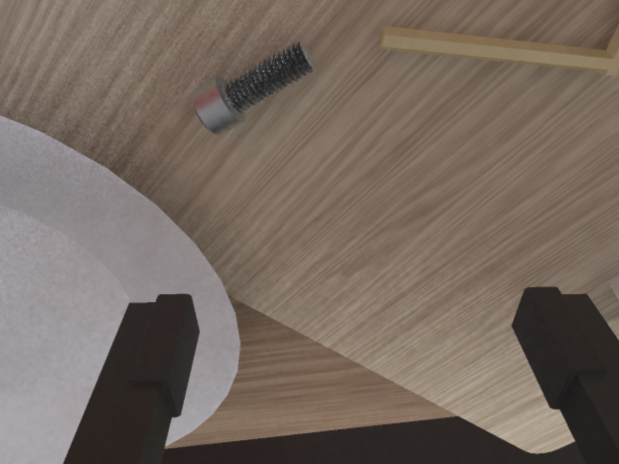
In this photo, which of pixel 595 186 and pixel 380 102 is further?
pixel 595 186

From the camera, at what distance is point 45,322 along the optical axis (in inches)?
7.98

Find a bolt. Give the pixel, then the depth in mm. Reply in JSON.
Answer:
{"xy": [248, 88], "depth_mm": 136}

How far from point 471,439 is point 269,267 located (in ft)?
1.537

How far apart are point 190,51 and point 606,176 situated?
0.154m

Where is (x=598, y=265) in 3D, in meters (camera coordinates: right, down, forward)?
(0.126, 0.015, 0.203)

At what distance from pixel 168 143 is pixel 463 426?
0.535m

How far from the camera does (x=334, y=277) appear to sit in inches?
7.87

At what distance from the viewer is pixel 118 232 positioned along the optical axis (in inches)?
6.48

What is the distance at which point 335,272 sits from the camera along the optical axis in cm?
19.8

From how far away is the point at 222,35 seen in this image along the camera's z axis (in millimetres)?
137

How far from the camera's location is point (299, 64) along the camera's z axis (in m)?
0.132

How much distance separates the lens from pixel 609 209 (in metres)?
0.184

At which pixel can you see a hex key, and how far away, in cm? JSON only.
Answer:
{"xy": [513, 48], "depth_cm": 13.8}

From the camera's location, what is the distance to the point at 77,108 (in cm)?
14.9

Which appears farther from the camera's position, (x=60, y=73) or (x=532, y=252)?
(x=532, y=252)

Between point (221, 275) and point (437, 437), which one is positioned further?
point (437, 437)

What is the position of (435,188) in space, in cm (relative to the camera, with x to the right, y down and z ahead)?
(4.7, -1.6, 17.4)

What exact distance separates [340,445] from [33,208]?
1.628ft
